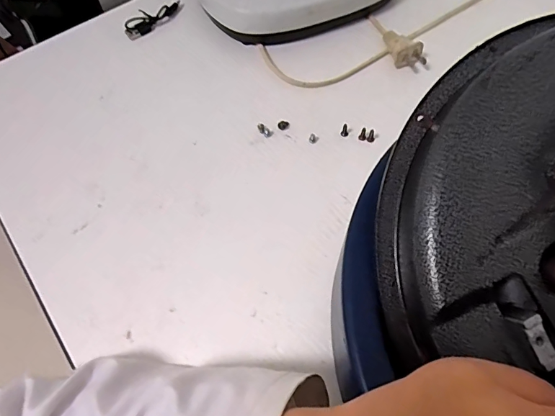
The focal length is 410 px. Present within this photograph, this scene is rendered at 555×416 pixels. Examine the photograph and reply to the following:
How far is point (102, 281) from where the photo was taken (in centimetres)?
30.0

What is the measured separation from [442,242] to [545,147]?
6.5cm

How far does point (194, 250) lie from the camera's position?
12.21 inches

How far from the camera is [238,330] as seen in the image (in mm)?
278

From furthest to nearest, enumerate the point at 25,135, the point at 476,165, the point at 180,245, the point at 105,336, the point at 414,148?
the point at 25,135
the point at 180,245
the point at 105,336
the point at 414,148
the point at 476,165

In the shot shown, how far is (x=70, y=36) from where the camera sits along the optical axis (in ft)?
1.50

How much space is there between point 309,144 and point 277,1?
15.1cm

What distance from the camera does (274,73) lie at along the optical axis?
15.66 inches

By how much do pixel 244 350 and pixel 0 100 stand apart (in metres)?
0.36

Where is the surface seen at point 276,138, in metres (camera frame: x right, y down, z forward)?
(-0.001, -0.062, 0.362)

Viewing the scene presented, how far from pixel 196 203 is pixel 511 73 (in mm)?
230

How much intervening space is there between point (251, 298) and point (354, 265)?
0.341 ft

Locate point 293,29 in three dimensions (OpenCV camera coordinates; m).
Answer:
(0.016, -0.174, 0.399)

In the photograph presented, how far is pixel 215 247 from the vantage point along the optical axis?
310 mm

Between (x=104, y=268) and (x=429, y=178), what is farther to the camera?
(x=104, y=268)

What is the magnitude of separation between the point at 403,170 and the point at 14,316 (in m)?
1.56

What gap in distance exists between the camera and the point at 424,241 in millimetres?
184

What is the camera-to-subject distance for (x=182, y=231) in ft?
1.04

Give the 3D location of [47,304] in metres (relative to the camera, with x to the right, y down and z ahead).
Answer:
(-0.166, 0.069, 0.292)

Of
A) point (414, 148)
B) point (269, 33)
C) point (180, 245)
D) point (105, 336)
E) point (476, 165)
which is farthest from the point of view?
point (269, 33)

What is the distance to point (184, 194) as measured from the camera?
1.094 feet

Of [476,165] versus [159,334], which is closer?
[476,165]
